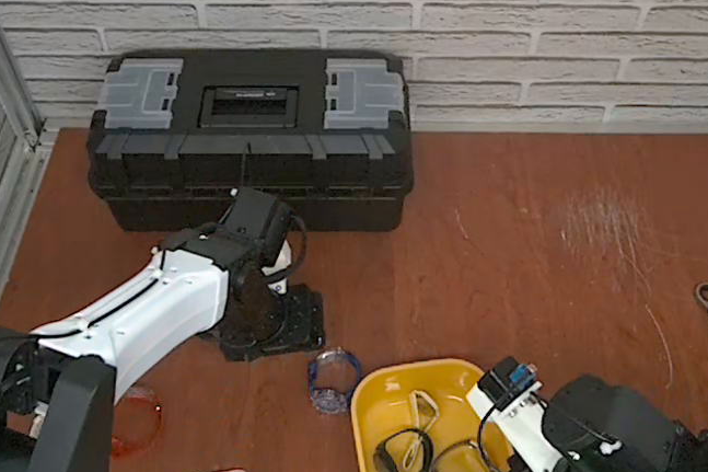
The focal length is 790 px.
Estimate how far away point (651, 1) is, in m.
1.10
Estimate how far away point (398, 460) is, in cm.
88.6
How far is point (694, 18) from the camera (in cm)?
112.2
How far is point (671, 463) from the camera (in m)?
0.52
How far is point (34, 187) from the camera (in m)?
1.17
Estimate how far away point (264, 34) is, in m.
1.14
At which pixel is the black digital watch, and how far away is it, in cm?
(402, 458), 88.6 cm
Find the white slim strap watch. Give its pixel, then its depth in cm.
(426, 412), 91.1 cm
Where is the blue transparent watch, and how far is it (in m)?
(333, 370), 0.971 m
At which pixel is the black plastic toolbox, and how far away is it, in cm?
(178, 140), 97.7 cm
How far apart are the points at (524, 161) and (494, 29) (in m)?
0.20
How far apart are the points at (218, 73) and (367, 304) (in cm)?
36.3
